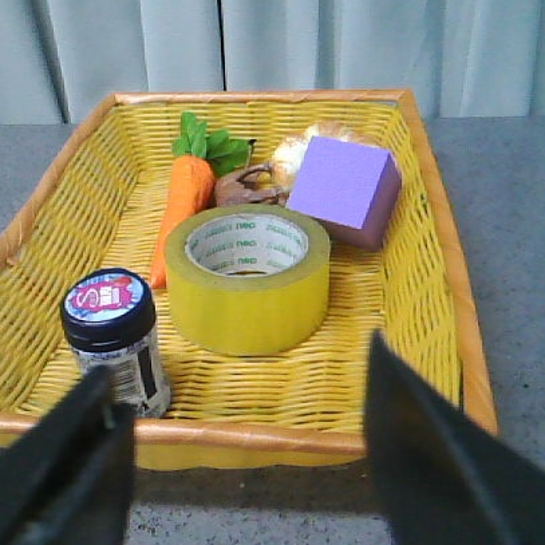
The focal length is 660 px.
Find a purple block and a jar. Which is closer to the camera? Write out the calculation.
Purple block: at (347, 185), depth ≈ 46.1 cm
Jar: at (109, 308), depth ≈ 33.1 cm
Depths: 33.1 < 46.1
Answer: jar
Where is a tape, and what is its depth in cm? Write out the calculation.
Position in the image: (264, 285)
Edges: (168, 280), (328, 280)
Size in the image = 328 - 168 = 160 px
Actual size ≈ 10.2 cm
Depth = focal length * actual size / size in the image = 660 * 10.2 / 160 = 42.1 cm
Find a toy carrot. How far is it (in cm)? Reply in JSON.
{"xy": [210, 156], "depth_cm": 58.8}
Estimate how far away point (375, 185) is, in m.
0.453
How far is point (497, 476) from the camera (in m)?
0.075
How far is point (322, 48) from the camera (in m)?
0.720
